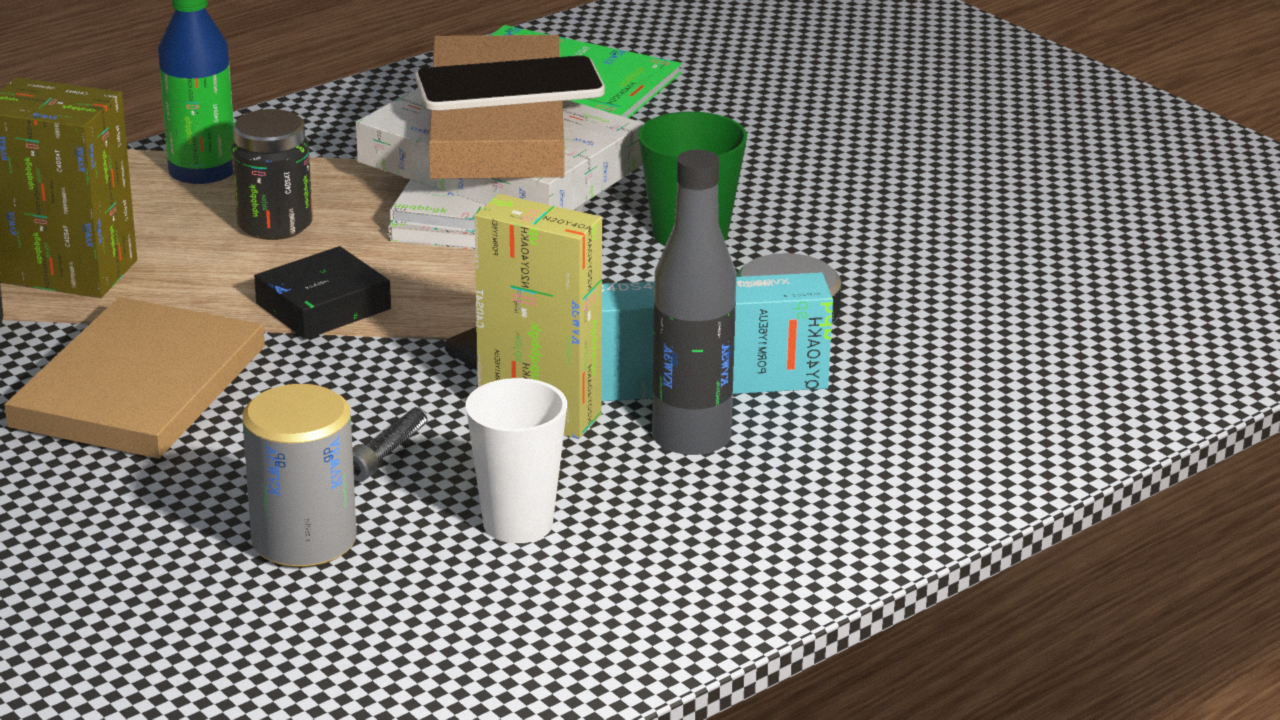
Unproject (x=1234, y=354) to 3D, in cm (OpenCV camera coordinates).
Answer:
(47.3, -0.4, 217.9)

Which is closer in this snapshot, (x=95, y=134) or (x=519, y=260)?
(x=519, y=260)

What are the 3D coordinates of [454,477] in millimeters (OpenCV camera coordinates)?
(-136, 86, 2012)

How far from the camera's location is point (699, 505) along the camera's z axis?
1.983 metres

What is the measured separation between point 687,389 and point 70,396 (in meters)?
0.465

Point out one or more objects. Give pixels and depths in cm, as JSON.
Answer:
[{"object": "bottle", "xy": [694, 318], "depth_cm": 198.2}]

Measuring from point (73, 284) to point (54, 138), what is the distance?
0.131 m

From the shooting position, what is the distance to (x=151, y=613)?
1861mm

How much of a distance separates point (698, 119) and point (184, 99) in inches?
17.56

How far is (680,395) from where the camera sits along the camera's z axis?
2017 mm

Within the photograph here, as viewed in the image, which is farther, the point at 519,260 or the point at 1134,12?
the point at 1134,12

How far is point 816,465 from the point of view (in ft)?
6.664

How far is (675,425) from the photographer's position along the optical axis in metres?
2.032

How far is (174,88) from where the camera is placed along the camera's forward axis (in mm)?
2368

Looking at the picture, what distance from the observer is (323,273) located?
7.264 feet

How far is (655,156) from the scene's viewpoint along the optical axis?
2.272 m

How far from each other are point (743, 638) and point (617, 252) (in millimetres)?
554

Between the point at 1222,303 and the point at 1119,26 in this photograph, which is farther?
the point at 1119,26
